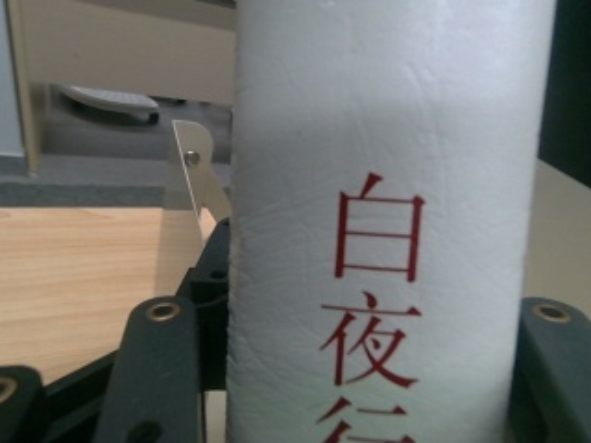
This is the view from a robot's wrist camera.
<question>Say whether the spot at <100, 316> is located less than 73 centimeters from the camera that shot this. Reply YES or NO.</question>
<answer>YES</answer>
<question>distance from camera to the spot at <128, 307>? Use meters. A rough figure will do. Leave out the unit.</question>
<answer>0.31</answer>
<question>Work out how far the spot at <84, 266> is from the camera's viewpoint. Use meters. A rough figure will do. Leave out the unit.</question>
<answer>0.33</answer>
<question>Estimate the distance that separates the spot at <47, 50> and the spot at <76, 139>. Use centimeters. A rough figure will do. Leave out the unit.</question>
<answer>43</answer>
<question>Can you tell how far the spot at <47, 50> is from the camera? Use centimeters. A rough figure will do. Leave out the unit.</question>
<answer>115</answer>
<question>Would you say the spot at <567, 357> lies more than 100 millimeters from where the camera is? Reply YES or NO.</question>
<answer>NO</answer>
